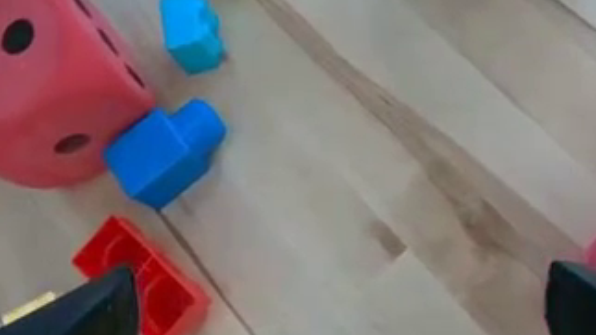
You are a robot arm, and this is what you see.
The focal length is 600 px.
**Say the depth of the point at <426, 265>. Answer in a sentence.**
The point at <426, 265> sits 28.9 centimetres from the camera.

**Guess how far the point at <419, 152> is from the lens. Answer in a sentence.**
From where the picture was taken, the point at <419, 152> is about 30.6 centimetres away.

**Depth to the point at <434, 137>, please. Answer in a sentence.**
The point at <434, 137> appears at a camera distance of 30.6 centimetres.

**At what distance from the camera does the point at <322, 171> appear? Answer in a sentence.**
The camera depth at the point at <322, 171> is 31.4 centimetres.

